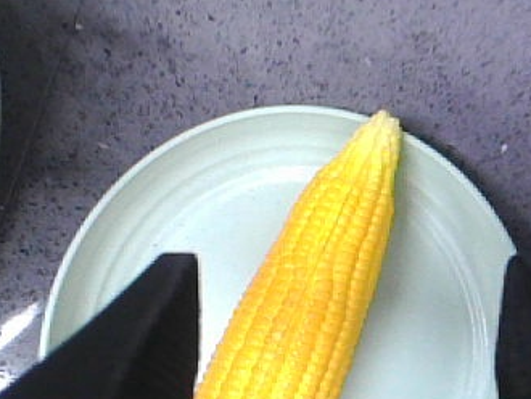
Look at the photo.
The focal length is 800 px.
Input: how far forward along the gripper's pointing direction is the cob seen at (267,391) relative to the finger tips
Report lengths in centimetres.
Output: 13.5
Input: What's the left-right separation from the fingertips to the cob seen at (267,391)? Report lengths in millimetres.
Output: left: 30
